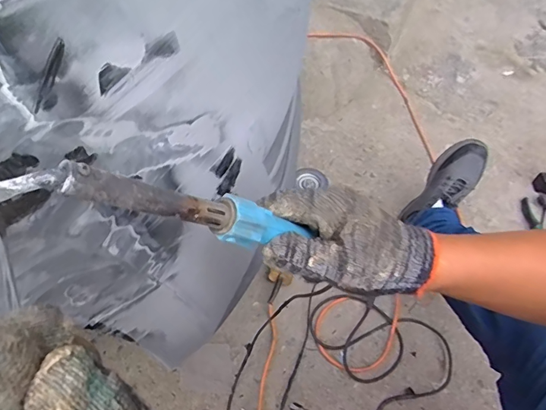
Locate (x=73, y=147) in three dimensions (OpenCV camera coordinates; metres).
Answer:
(-0.095, -0.027, 0.199)

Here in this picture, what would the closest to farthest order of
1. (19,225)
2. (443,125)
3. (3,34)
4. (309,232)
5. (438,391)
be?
1. (3,34)
2. (19,225)
3. (309,232)
4. (438,391)
5. (443,125)

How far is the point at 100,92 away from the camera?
20.1cm

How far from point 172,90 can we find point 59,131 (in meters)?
0.072

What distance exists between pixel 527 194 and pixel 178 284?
113.9 cm

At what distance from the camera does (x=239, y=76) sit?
0.977 feet

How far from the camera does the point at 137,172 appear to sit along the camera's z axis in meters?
0.237

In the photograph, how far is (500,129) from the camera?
135.4 cm

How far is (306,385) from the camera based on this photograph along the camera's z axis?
801 millimetres

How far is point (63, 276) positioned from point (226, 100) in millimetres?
153

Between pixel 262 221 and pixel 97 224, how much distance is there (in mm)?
99

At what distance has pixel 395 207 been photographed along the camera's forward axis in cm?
112.6

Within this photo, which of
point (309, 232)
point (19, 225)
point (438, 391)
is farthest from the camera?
point (438, 391)

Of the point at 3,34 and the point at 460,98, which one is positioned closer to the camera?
the point at 3,34

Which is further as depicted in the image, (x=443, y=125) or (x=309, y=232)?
(x=443, y=125)

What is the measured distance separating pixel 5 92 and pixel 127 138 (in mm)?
66

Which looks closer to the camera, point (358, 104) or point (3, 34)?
point (3, 34)

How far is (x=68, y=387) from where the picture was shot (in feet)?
0.324

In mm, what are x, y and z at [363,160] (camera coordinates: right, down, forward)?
(250, -120, 1220)

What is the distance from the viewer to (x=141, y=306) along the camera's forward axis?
29.8cm

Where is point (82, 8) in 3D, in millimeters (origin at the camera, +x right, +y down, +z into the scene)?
(-81, -82, 182)

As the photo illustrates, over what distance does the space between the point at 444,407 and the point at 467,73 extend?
115.6 cm

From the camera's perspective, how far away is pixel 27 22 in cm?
16.5
